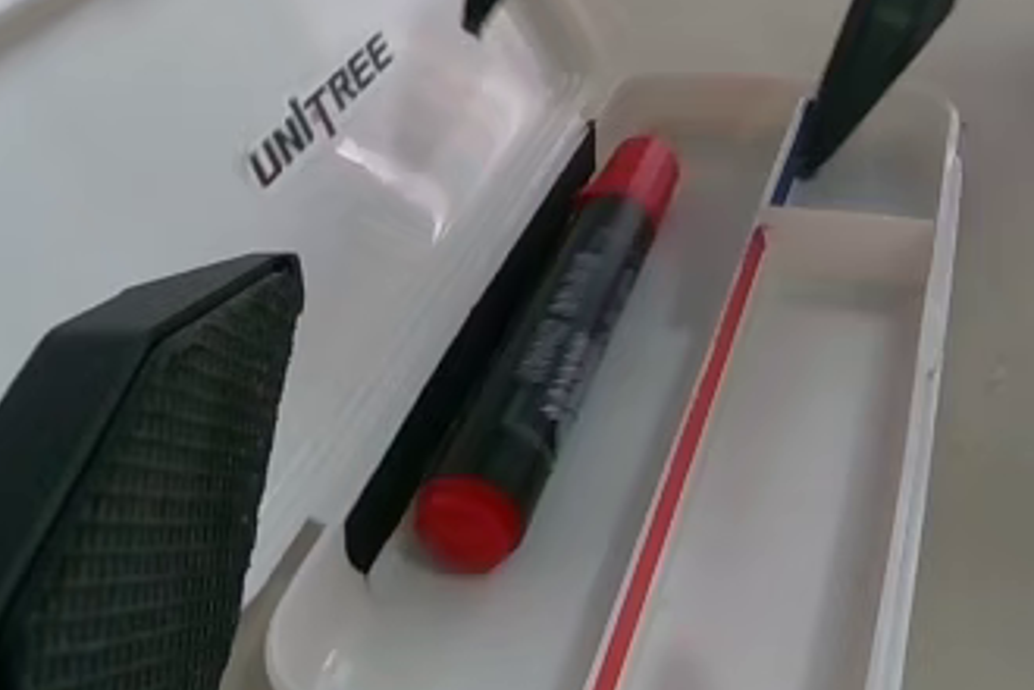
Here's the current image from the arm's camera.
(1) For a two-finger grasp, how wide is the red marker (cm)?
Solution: 1.8
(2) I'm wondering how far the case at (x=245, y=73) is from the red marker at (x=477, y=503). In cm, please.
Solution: 8.8
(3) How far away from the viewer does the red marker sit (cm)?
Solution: 20.7
